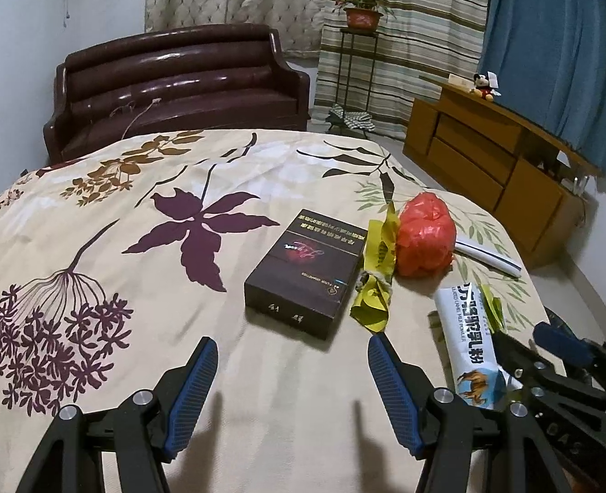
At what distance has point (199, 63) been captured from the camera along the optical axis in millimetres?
1809

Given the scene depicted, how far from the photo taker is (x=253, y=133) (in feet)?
1.513

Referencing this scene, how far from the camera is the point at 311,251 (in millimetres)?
181

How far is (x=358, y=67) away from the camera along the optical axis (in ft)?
6.396

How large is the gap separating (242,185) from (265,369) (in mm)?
191

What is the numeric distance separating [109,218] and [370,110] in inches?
94.11

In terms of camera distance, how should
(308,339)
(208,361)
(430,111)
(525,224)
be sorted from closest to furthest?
(208,361)
(308,339)
(525,224)
(430,111)

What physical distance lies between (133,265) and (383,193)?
0.821 feet

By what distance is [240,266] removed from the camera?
19.3 centimetres

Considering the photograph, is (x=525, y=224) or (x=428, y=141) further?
(x=428, y=141)

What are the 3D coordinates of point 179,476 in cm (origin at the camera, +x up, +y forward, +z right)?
(-10.5, 8.7, -5.7)

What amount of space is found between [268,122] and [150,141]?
1592 mm

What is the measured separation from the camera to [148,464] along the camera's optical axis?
4.2 centimetres

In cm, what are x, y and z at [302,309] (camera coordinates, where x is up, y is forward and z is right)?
(-3.4, 14.9, 0.0)

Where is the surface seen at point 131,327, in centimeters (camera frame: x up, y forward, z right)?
(-4.8, 14.5, -10.7)

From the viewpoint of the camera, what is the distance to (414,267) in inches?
7.54

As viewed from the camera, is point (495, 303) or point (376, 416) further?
point (495, 303)

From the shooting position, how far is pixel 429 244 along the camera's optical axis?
184mm

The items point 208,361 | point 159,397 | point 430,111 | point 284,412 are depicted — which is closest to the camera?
point 159,397

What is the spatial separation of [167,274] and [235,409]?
0.107 metres

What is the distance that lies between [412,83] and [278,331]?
2491 mm

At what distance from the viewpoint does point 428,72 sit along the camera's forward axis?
183.0cm

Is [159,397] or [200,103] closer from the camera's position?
[159,397]
